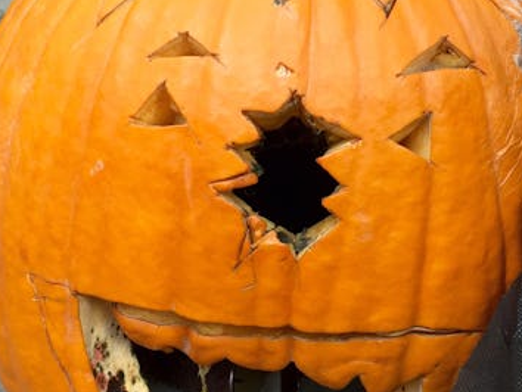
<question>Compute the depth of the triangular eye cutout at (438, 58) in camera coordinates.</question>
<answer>It's roughly 76.3 cm from the lens.</answer>
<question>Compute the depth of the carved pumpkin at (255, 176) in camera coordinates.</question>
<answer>It's roughly 74.1 cm from the lens.</answer>
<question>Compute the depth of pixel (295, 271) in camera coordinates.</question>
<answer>It's roughly 74.1 cm from the lens.</answer>
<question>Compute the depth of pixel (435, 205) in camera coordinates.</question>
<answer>It's roughly 74.8 cm from the lens.</answer>
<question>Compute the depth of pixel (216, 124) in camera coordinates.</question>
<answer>It's roughly 73.3 cm from the lens.</answer>
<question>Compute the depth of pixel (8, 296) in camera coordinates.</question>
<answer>It's roughly 79.1 cm from the lens.</answer>
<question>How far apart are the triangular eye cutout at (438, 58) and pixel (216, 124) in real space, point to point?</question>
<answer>roughly 12.2 cm</answer>
